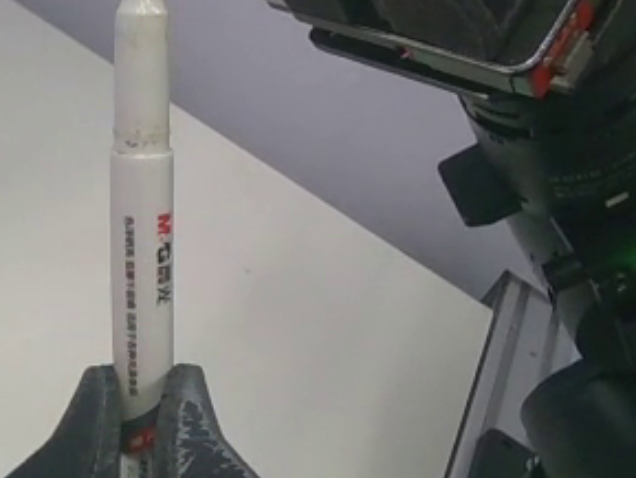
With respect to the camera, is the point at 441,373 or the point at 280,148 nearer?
the point at 441,373

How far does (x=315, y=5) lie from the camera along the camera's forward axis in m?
0.178

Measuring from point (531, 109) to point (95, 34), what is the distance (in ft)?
1.998

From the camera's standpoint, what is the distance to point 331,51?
7.80 inches

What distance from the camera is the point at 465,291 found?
0.757m

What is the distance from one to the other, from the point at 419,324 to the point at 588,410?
0.239m

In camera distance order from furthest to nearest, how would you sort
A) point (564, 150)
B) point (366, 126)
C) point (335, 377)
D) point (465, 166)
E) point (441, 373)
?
point (366, 126)
point (441, 373)
point (335, 377)
point (465, 166)
point (564, 150)

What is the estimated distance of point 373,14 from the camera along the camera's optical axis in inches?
6.89

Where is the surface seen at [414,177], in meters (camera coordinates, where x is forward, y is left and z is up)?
(0.727, -0.078, 0.051)

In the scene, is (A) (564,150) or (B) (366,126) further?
(B) (366,126)

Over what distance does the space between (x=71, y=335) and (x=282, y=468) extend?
137 millimetres

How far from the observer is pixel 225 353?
515mm

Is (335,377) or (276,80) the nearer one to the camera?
(335,377)

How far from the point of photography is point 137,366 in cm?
13.2

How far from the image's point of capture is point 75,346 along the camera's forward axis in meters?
0.460

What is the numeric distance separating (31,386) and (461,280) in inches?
16.77

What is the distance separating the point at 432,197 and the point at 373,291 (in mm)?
126

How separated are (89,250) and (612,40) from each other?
40.3 cm

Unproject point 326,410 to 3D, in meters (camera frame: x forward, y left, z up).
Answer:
(0.521, -0.004, -0.103)

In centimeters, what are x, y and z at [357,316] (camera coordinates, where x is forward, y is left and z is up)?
(61.1, -2.6, -5.4)

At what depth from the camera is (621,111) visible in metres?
0.236

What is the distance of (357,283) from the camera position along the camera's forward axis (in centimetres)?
64.1

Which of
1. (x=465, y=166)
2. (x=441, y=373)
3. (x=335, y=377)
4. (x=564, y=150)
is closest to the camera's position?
(x=564, y=150)
